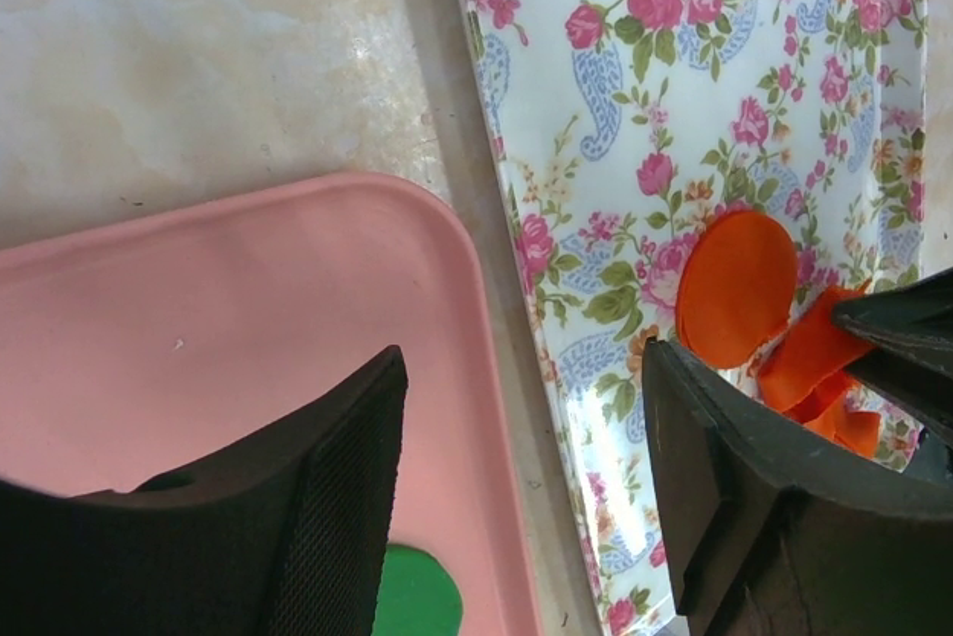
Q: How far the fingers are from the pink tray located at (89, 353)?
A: 97 mm
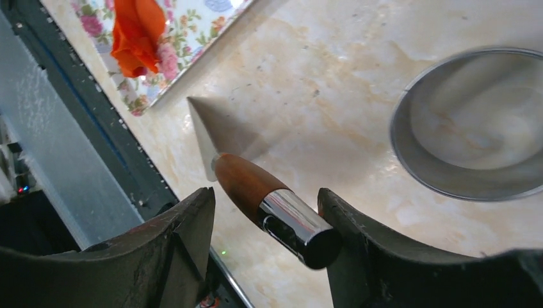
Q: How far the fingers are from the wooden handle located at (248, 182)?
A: 21 mm
